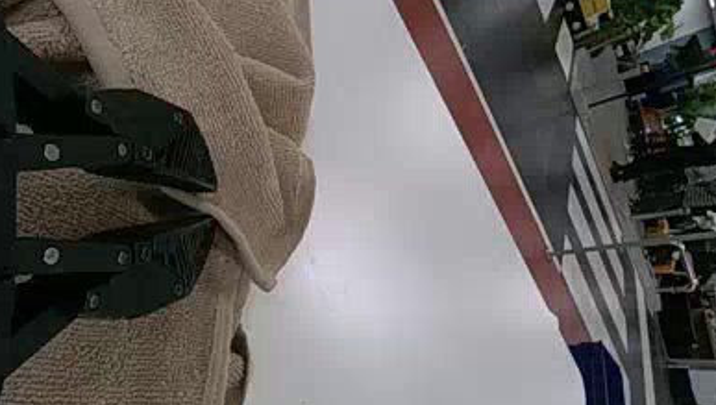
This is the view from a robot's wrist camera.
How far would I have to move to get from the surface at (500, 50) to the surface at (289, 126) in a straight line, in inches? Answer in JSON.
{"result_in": 154.6}
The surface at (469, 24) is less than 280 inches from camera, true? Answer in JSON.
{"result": true}
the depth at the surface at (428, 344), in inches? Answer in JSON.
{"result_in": 15.2}
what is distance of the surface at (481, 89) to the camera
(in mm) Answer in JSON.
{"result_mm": 3075}
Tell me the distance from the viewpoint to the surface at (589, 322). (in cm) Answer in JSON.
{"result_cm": 395.1}
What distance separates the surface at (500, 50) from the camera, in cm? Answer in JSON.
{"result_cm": 367.7}
